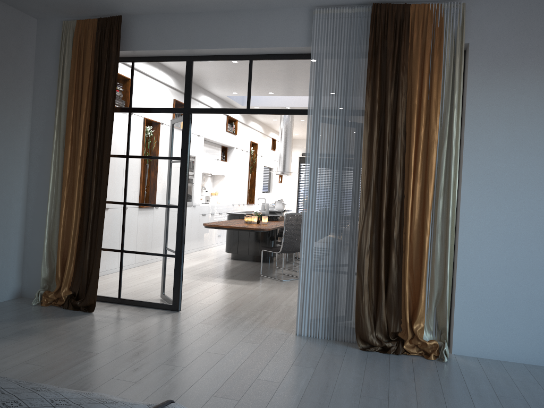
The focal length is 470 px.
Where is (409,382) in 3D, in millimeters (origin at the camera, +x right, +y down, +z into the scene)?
(993, 1372, 3392)

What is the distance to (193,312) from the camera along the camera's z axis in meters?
4.96

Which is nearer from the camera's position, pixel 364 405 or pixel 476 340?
pixel 364 405

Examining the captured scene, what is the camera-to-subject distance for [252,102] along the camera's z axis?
480 centimetres

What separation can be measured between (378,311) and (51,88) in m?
4.12

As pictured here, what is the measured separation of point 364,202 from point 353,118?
78 cm

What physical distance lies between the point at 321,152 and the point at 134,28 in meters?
2.38

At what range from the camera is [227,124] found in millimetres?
11119

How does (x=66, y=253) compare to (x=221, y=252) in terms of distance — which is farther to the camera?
(x=221, y=252)

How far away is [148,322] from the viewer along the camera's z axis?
4518mm

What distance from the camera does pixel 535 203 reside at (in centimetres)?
394

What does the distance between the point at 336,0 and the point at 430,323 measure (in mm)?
2980

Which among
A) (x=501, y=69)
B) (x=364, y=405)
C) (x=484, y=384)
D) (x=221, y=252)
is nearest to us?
(x=364, y=405)

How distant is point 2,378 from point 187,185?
3039mm

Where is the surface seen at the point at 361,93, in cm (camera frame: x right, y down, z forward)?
(81, -89, 428)

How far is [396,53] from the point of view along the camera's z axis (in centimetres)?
415

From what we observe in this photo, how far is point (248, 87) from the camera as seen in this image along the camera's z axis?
189 inches

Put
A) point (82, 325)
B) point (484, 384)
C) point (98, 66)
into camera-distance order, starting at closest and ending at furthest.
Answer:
point (484, 384) → point (82, 325) → point (98, 66)

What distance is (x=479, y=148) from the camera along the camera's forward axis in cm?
405

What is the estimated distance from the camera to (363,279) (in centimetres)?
406

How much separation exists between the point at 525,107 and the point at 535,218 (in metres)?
0.94

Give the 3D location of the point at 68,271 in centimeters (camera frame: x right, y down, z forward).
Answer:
(-210, 82, 488)

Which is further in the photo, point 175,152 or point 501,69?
point 175,152
